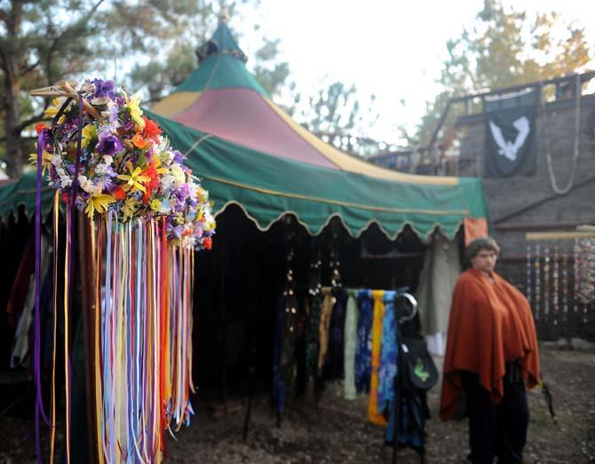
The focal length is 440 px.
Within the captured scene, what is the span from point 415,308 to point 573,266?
0.95m

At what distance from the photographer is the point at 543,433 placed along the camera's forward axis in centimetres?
330

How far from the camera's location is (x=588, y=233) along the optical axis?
226 centimetres

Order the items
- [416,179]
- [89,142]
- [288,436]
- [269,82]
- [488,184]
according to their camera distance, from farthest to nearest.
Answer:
[269,82] > [488,184] > [416,179] > [288,436] > [89,142]

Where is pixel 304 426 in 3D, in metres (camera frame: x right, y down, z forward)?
(0.06, 1.68, 3.81)

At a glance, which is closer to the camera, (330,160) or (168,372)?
(168,372)

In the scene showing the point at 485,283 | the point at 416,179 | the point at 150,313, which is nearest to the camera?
the point at 150,313

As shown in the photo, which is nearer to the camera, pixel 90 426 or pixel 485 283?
pixel 90 426

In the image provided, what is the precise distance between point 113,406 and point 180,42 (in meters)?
9.40

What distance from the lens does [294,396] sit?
4316mm

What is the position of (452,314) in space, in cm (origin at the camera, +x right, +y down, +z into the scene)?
(106, 57, 304)

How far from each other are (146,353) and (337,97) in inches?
772

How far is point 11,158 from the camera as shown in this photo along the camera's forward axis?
7.00m

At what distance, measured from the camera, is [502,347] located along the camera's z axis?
110 inches

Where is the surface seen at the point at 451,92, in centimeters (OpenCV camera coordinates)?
(686, -620, 1969)

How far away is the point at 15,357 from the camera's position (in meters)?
3.77

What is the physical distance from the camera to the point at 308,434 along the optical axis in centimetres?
365

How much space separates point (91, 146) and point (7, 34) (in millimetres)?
6300

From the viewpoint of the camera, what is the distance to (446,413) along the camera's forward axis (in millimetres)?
3127

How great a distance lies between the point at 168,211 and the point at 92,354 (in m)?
0.64

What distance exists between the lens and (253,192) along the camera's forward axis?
3066 mm

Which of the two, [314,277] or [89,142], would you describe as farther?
[314,277]

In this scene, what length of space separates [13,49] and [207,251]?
174 inches
